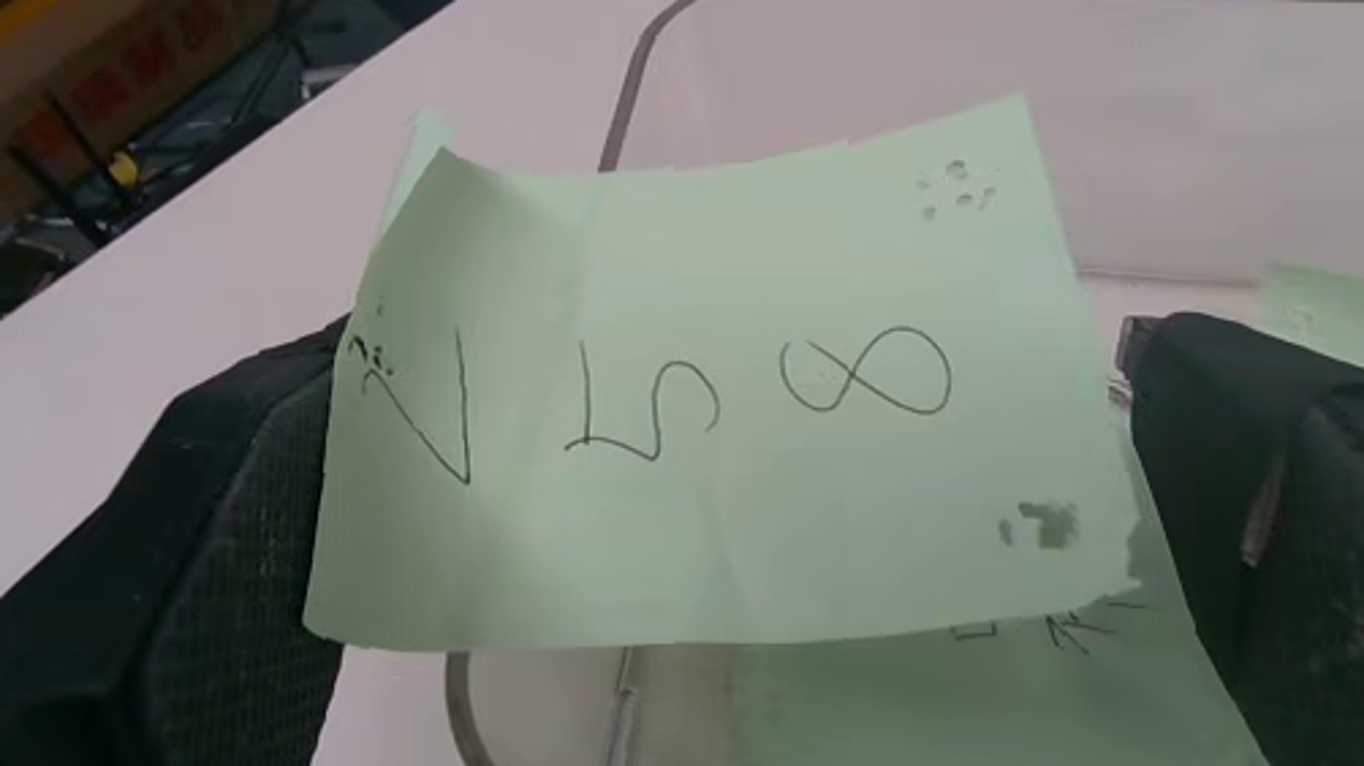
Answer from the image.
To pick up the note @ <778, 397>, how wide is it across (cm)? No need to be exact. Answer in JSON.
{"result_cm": 6}
